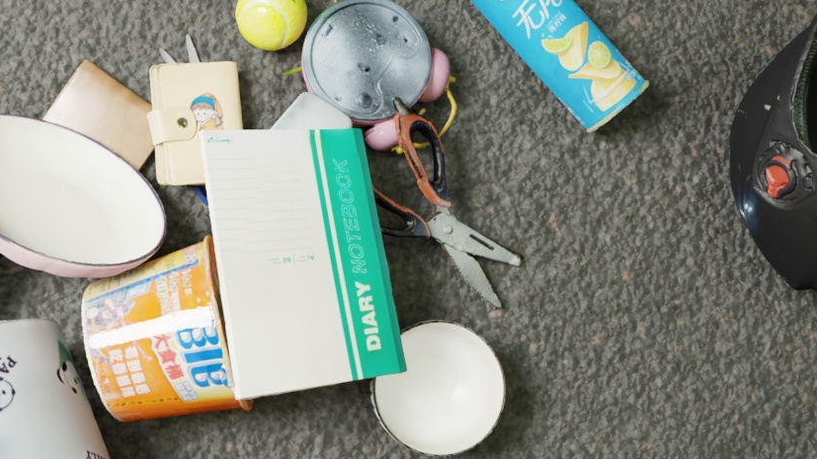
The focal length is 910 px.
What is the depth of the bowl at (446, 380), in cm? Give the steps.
Edge pixels: (371, 388), (505, 388)
True span across the line of sight ≈ 12.0 cm
Span in pixels = 505 − 371 = 134 px
Depth = focal length × true span / span in pixels = 910 × 12.0 / 134 = 81.5 cm
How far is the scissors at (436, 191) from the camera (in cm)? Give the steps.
Edge pixels: (395, 99), (500, 308)
True span across the line of sight ≈ 20.8 cm
Span in pixels = √((500 − 395)² + (308 − 99)²) = 234 px
Depth = focal length × true span / span in pixels = 910 × 20.8 / 234 = 80.9 cm
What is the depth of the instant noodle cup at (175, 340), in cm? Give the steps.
Edge pixels: (206, 237), (247, 410)
True span across the line of sight ≈ 15.0 cm
Span in pixels = √((247 − 206)² + (410 − 237)²) = 178 px
Depth = focal length × true span / span in pixels = 910 × 15.0 / 178 = 76.7 cm
